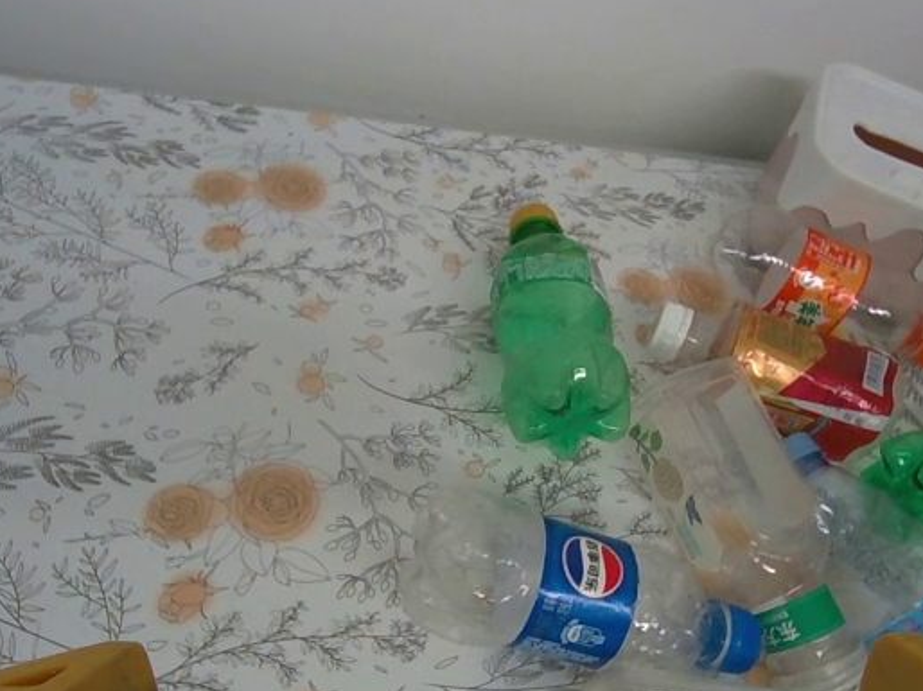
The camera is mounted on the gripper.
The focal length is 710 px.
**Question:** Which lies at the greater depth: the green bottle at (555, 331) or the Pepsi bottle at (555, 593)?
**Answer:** The green bottle, I'd say.

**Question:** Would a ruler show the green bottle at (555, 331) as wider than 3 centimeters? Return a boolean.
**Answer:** true

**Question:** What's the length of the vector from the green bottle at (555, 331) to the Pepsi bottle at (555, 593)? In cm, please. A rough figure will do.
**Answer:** Best guess: 13 centimeters.

